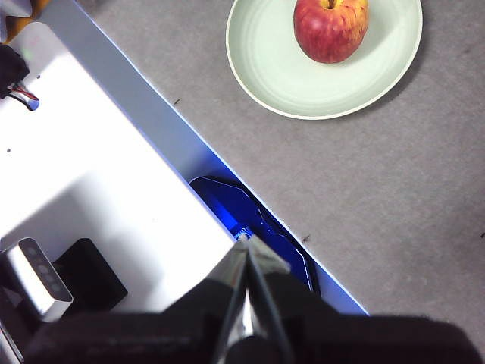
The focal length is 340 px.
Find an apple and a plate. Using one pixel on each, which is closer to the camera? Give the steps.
Apple: at (330, 26), depth ≈ 30.8 cm
Plate: at (295, 86), depth ≈ 38.2 cm
Depths: 30.8 < 38.2
Closer: apple
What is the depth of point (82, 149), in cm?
43.1
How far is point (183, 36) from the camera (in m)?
0.423
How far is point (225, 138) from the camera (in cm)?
39.2
